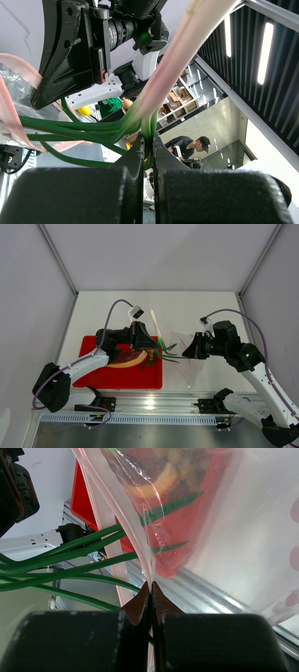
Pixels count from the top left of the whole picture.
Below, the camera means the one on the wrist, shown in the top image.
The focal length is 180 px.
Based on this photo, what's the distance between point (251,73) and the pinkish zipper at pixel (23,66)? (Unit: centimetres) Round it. about 451 centimetres
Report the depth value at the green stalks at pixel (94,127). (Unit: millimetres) about 160 millimetres
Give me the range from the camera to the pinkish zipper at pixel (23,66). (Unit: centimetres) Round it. about 18 centimetres
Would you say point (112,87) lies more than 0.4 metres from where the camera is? yes
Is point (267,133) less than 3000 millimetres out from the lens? no
